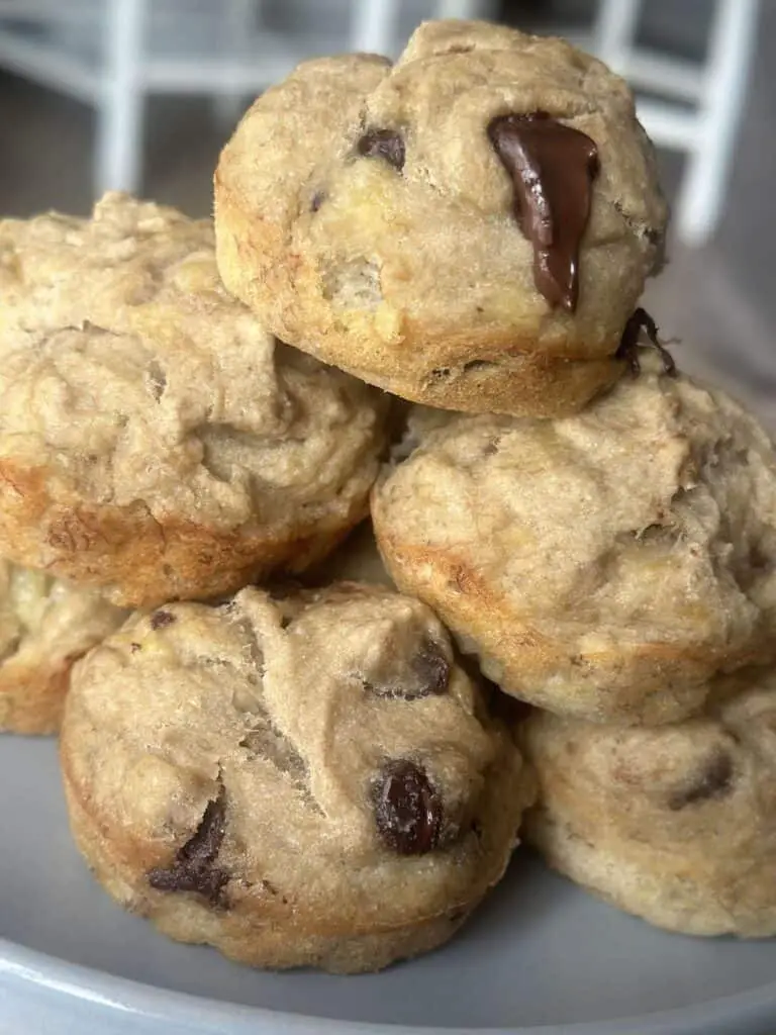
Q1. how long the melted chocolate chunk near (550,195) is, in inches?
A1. Roughly 1.0 inches

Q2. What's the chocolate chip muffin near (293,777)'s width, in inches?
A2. Roughly 2.4 inches

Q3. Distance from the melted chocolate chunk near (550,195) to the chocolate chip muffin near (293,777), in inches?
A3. Roughly 3.2 inches

